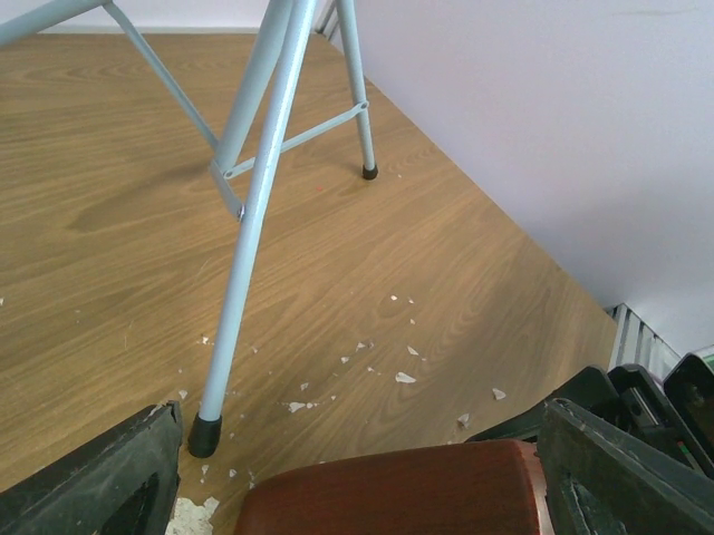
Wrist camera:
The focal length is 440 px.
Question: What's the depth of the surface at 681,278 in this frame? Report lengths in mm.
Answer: roughly 665 mm

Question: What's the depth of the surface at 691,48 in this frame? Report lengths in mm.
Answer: roughly 552 mm

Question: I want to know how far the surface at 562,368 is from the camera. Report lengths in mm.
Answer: roughly 546 mm

